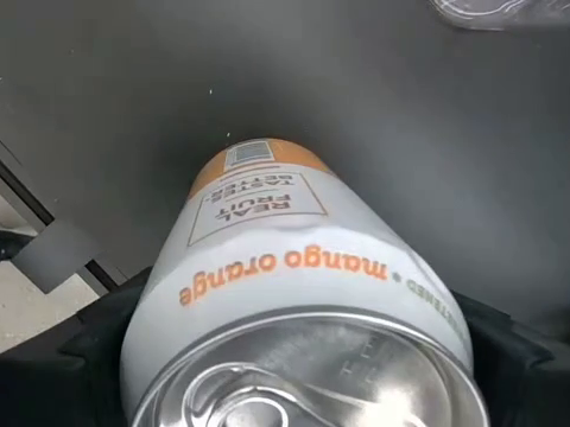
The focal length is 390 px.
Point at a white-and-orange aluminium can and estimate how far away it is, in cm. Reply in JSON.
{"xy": [298, 330], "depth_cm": 6.3}
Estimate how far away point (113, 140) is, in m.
0.165
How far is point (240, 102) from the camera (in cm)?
15.9
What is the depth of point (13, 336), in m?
1.172
